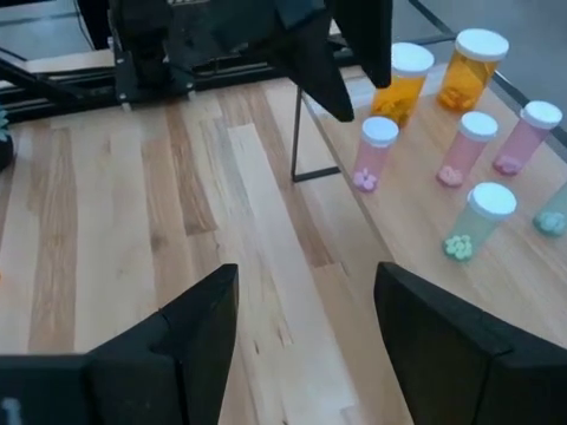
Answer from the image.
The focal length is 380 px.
To push the white cap at column 481, row 43 away from the gripper, which side of it should your hand go on, right or left, as seen from the camera?
=> left
Suppose someone pokes the white-capped pink bottle at column 477, row 128 so it slides right in the picture; does it go toward the centre or away from the centre of the frame?
=> away from the centre
Between saying the white cap at column 481, row 43 is on the photo's right and saying it is on the photo's left, which is accurate, the first or the second?
=> the first
